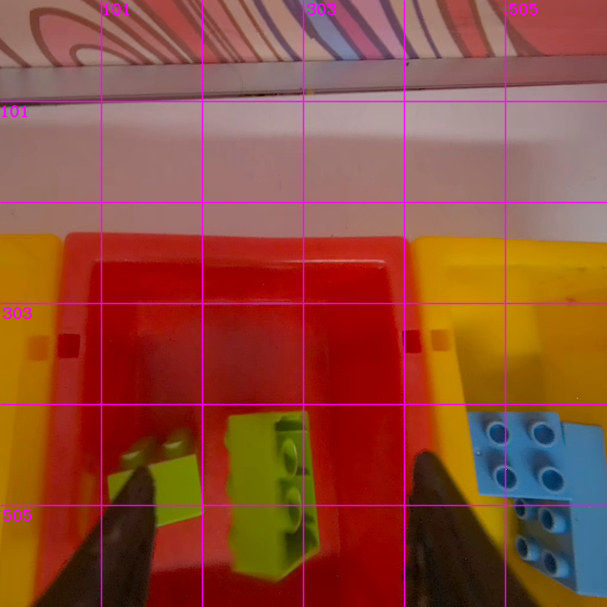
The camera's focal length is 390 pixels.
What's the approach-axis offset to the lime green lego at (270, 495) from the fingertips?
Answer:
Roughly 0.030 meters
